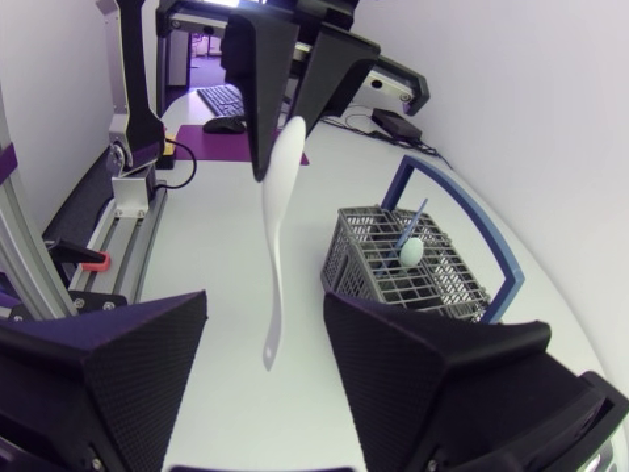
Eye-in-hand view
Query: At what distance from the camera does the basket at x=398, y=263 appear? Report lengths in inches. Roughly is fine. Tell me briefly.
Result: About 13 in.
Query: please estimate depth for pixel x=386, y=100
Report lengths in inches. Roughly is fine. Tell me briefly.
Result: Looks like 54 in.
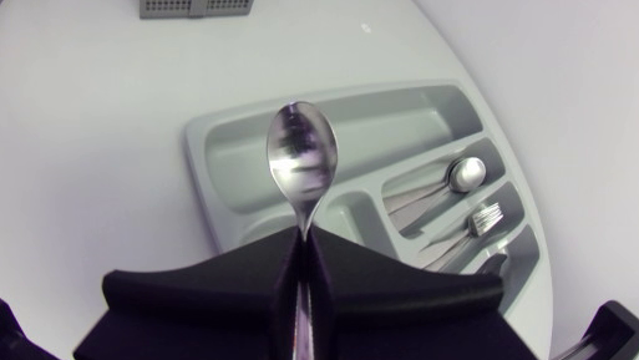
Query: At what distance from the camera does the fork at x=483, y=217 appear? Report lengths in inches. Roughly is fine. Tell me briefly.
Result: About 13 in.
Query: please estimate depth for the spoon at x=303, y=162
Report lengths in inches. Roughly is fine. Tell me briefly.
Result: Looks like 4 in.
